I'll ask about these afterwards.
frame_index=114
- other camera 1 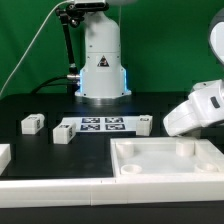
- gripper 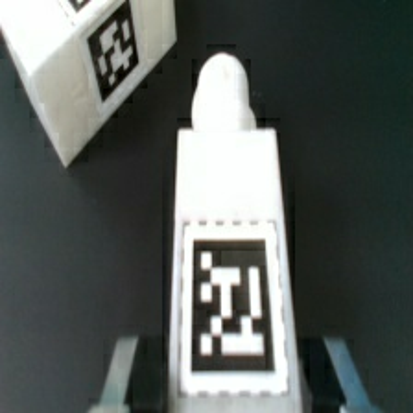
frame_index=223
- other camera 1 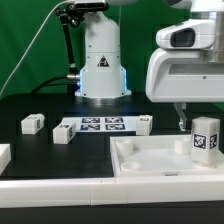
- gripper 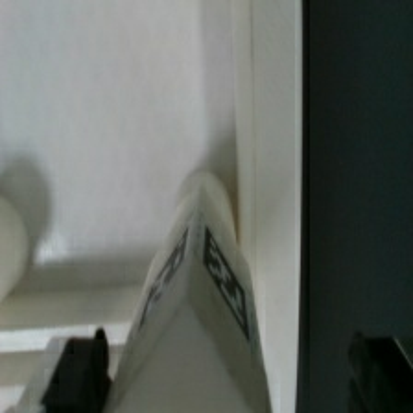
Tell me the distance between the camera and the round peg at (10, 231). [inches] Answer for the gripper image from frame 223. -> 5.7
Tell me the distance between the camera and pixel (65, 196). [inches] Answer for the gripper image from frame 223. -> 6.0
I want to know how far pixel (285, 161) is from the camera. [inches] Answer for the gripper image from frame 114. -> 5.1
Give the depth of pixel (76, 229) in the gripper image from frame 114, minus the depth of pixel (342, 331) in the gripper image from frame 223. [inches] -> -2.0
